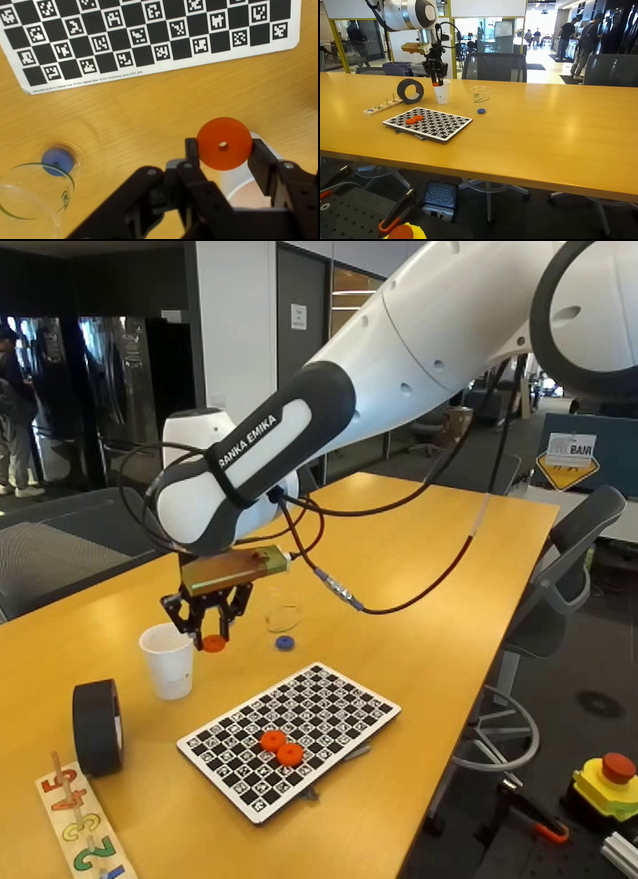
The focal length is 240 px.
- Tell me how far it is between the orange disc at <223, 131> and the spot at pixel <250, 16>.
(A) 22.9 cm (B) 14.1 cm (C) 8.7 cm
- B
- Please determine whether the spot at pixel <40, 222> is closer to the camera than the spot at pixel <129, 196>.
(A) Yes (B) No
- B
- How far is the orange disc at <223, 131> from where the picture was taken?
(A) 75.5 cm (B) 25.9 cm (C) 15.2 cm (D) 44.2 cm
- C
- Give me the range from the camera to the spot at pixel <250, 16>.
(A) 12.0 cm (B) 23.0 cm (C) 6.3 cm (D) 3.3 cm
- B
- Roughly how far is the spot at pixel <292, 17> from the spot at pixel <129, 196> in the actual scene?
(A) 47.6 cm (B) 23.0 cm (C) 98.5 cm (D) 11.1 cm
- B
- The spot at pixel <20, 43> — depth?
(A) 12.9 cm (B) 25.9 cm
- B
